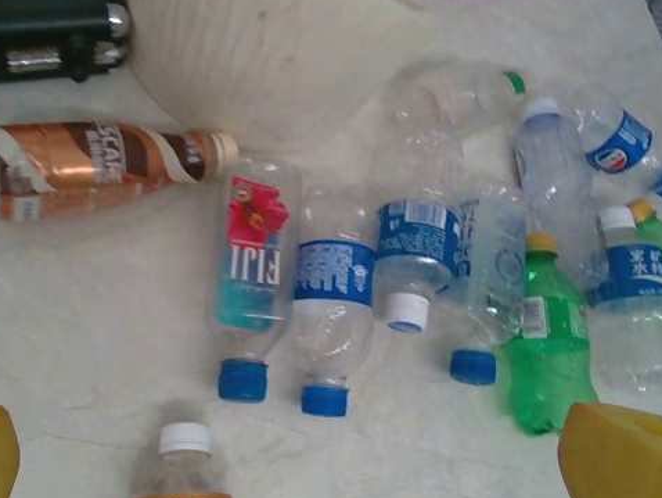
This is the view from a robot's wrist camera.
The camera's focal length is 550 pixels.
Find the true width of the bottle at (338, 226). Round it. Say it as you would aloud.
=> five centimetres
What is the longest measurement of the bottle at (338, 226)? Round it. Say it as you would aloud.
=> sixteen centimetres
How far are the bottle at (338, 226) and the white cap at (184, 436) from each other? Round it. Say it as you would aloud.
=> seventeen centimetres
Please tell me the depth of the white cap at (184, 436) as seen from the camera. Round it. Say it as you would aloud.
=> thirty-two centimetres
